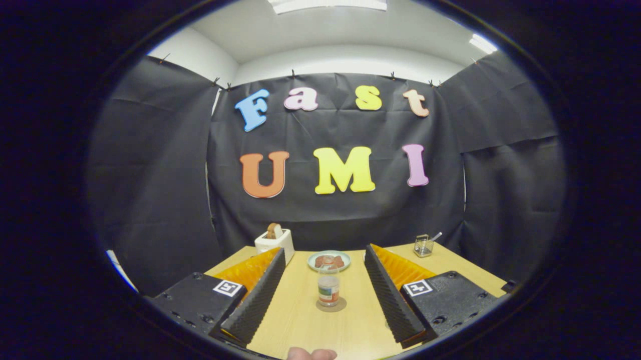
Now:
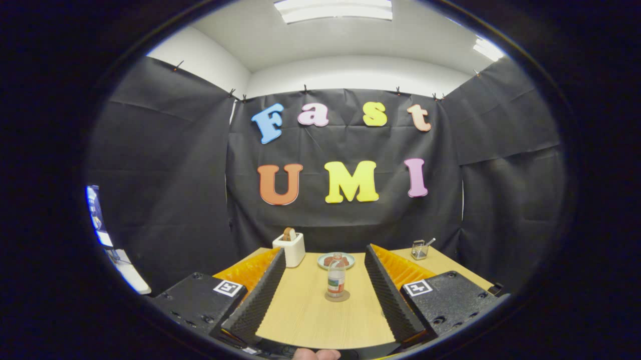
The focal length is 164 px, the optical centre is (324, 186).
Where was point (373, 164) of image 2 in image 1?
[368, 150]
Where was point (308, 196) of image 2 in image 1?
[296, 186]
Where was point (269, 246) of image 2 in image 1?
[253, 244]
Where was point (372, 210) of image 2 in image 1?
[368, 202]
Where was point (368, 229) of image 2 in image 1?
[364, 223]
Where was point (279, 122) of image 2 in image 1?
[264, 108]
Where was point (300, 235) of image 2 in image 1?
[287, 231]
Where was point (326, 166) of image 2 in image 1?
[316, 153]
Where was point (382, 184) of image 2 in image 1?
[379, 172]
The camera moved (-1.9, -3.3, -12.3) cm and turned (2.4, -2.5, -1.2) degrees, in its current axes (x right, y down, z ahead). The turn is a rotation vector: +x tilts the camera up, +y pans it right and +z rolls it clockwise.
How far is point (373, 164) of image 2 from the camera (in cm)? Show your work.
Same point in image 1: (368, 150)
Lens distortion: too large to triangulate
Estimated depth ≈ 109.2 cm
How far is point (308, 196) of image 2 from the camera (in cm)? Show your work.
Same point in image 1: (296, 186)
Lens distortion: small
Without the rotation = (296, 186) rotated by (-2.4, 2.5, 1.2) degrees = (303, 192)
Disparity in x = 303 - 308 = -5 px, too small to triangulate
Estimated depth ≈ 107.3 cm
